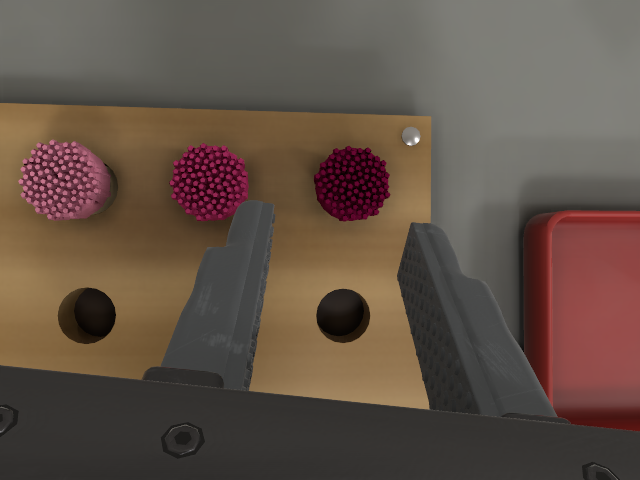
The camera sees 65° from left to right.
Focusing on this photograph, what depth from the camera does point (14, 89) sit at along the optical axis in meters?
0.224

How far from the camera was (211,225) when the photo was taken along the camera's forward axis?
0.676ft

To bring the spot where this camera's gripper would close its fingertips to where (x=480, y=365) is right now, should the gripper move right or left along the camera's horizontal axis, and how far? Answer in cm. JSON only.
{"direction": "right", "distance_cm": 2.5}

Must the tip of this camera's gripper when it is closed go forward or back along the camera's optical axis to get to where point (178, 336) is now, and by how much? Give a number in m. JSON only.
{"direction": "back", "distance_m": 0.062}

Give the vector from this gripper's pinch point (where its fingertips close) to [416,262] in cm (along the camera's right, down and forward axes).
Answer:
(2.1, 0.6, -1.5)

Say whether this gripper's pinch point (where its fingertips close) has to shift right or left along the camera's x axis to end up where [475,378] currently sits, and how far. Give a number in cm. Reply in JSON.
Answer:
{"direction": "right", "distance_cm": 2.3}

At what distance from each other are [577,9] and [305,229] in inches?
6.86

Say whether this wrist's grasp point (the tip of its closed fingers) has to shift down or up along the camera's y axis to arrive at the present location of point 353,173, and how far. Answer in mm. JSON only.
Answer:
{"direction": "up", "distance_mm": 25}

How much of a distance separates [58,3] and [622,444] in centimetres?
26.1

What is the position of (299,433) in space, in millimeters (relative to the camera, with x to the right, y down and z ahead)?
(-2, 23, 60)

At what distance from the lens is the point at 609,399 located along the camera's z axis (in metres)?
0.239

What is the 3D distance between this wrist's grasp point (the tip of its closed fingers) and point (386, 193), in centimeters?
4.1

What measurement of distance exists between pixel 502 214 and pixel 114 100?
18.8 cm

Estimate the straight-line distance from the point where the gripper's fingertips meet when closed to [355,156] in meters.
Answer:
0.046

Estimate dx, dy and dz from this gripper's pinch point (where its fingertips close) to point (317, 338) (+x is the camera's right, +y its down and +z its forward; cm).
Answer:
(-0.7, 4.1, 5.6)

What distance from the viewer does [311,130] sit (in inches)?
8.25

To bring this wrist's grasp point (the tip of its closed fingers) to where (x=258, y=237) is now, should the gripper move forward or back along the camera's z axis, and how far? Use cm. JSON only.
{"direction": "back", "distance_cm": 2.6}

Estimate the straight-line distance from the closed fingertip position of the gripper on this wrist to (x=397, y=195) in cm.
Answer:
6.8

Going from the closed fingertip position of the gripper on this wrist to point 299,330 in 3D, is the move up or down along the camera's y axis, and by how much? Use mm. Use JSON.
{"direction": "down", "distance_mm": 37}

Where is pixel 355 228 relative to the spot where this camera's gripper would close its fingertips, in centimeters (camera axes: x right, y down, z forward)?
(0.9, -0.5, 5.8)
